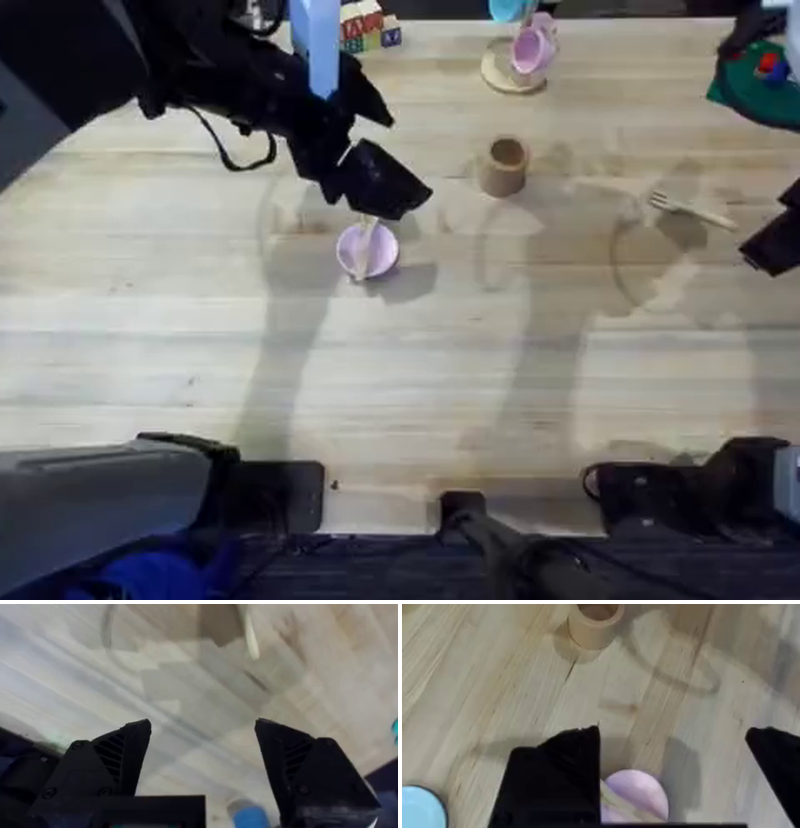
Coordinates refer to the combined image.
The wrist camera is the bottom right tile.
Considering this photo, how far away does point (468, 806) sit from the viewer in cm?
33.0

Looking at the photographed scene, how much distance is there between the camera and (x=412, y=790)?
317mm

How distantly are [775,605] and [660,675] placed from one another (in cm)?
18.9

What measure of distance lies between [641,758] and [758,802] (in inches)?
5.60

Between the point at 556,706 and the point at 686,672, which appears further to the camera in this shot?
the point at 686,672

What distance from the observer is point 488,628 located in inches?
14.61

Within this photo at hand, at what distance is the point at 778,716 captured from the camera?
38.9cm

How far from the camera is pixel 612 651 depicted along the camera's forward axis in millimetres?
383

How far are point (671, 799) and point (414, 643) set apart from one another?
33.3 centimetres

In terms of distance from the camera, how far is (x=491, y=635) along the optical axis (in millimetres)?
370

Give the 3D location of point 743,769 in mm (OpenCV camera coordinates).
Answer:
(163, 62, 370)

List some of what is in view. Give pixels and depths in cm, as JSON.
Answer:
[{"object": "pink plate", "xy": [643, 789], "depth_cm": 34.7}, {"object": "light blue plate", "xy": [402, 824], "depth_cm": 31.7}, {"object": "wooden spoon", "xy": [622, 805], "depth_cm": 33.5}]

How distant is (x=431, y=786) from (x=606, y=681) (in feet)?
0.710

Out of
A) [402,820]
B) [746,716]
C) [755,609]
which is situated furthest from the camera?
[755,609]

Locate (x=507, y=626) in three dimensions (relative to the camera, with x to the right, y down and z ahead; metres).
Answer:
(-0.109, -0.104, 0.374)

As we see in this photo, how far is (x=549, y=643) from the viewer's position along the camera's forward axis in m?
0.376

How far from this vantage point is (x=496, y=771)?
1.117ft

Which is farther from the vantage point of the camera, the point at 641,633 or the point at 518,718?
the point at 641,633
